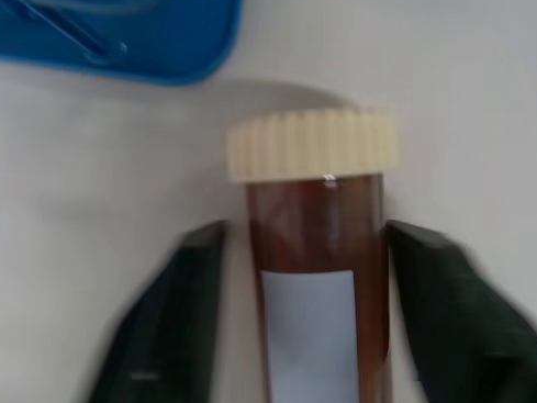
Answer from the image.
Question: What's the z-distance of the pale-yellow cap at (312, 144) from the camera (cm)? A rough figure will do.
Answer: Roughly 8 centimeters.

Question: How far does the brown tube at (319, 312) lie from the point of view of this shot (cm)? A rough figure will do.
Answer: 8 centimeters from the camera.

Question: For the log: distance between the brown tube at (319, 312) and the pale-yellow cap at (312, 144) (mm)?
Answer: Just about 33 millimeters.

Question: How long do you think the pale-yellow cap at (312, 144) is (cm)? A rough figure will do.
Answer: Roughly 3 centimeters.

